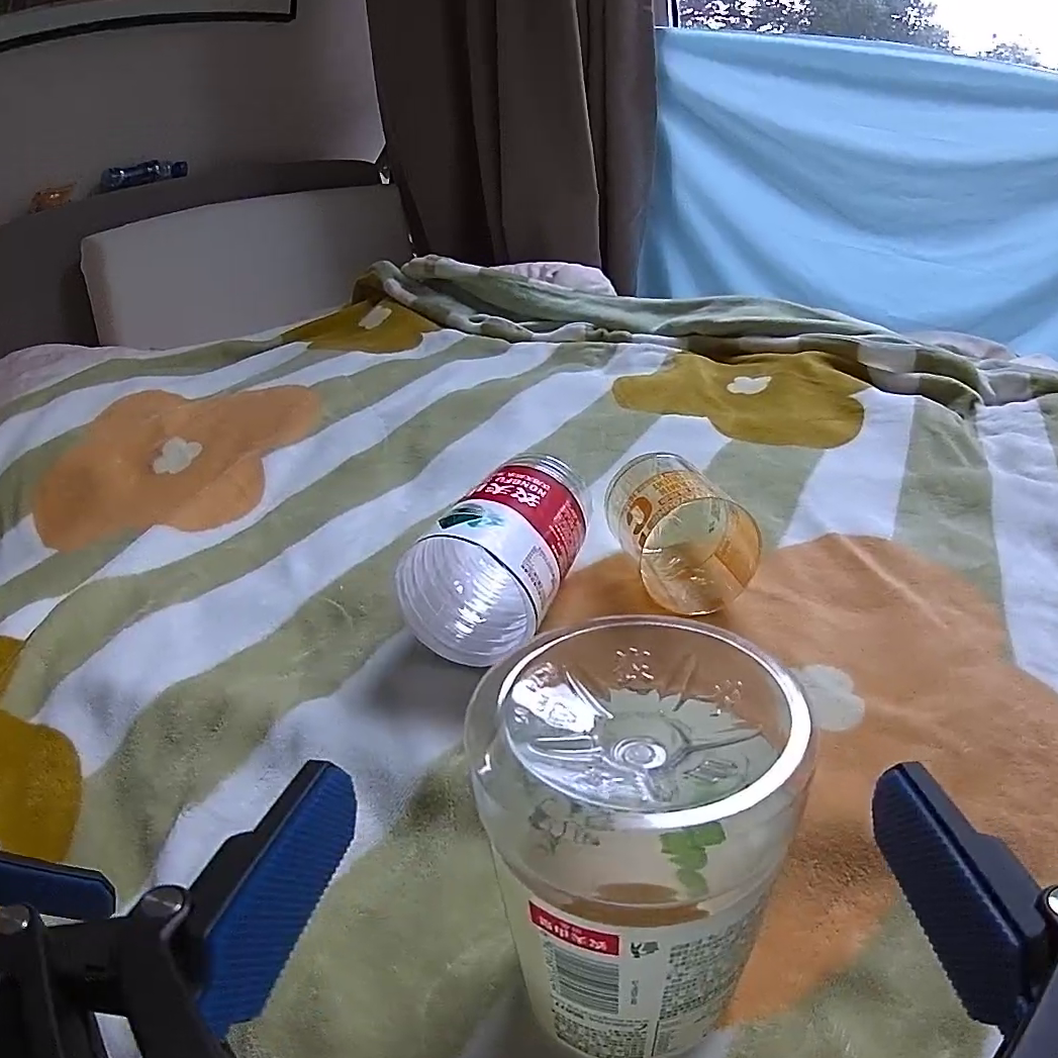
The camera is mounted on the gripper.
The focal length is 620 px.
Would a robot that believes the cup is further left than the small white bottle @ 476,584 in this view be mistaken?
yes
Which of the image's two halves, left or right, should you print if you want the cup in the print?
right
